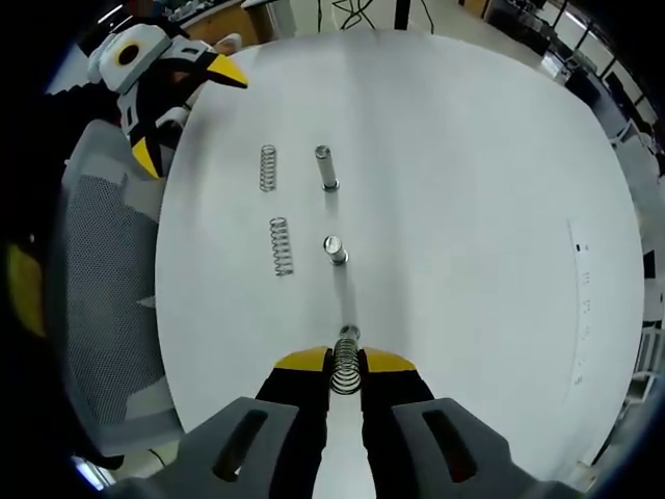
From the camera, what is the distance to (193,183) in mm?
223

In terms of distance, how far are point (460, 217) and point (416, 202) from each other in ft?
0.16

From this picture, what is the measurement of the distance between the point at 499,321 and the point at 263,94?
1.347ft

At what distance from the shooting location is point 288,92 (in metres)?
0.24

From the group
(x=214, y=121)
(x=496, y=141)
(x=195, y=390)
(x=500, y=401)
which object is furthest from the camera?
(x=214, y=121)

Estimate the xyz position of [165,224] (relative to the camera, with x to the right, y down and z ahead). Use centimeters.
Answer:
(-22.8, -3.9, 21.7)

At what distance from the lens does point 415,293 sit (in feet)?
0.61

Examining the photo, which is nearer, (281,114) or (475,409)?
(475,409)

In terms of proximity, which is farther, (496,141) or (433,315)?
(496,141)

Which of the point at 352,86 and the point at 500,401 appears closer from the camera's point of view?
the point at 500,401

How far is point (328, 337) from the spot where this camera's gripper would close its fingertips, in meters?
0.06

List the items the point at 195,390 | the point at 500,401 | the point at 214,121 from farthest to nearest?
the point at 214,121, the point at 195,390, the point at 500,401

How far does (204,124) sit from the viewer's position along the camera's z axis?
0.797 feet

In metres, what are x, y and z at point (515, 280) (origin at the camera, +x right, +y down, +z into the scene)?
(0.186, 0.028, 0.178)

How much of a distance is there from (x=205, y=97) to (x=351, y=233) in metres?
0.36

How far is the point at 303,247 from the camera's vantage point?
0.20 m

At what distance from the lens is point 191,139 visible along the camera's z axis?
0.785 ft

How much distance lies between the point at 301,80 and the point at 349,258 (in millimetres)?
266

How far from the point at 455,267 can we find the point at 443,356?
8.4 centimetres

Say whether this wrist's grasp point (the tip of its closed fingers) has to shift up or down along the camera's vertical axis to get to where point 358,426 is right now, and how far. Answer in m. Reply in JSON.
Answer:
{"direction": "down", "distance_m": 0.107}

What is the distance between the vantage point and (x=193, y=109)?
10.06 inches

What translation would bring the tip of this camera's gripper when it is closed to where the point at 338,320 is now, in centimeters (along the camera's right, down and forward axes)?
(-0.6, -0.4, 6.0)

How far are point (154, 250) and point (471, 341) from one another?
15.91 inches

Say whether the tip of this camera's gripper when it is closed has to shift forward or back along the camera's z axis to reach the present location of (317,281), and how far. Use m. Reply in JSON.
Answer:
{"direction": "forward", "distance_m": 0.067}

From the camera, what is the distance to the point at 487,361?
0.547 feet

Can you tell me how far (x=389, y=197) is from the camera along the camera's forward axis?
0.20m

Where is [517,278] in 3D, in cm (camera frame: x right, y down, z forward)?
(18.9, 2.6, 17.8)
